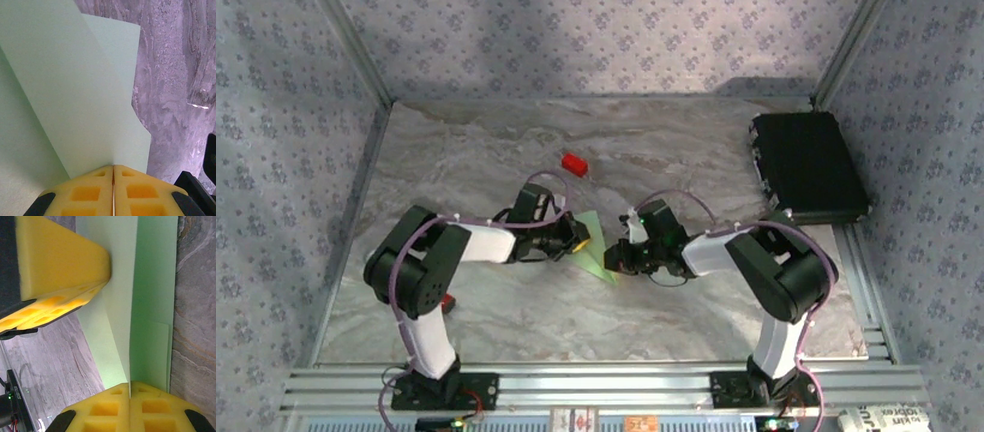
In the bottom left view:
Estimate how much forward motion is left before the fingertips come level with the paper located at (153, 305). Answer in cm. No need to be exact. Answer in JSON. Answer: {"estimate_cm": 1}
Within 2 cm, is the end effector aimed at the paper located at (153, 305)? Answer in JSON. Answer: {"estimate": false}
